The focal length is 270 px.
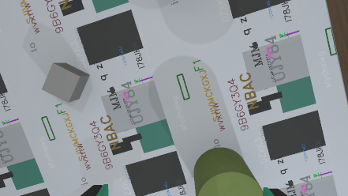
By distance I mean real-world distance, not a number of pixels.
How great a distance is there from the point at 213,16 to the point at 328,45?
11.7 centimetres

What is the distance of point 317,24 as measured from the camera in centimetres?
27.3

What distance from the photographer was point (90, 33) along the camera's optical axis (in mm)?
280

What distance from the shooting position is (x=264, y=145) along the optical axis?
0.29 metres

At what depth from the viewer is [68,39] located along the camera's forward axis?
282 mm

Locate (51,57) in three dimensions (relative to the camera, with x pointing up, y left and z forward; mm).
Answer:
(42, 127, 285)

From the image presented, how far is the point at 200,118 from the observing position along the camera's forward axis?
0.29 m

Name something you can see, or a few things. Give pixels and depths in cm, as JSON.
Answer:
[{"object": "block", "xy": [65, 81], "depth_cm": 25.9}, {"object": "cylinder", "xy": [227, 192], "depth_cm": 22.8}]

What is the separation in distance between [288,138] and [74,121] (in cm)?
23.0

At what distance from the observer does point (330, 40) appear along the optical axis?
0.27m

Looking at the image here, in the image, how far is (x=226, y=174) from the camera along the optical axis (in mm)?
226

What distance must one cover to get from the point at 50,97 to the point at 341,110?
0.998 feet

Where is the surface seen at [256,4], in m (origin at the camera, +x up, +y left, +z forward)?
(0.091, -0.080, 0.272)

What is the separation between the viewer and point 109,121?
0.956 feet
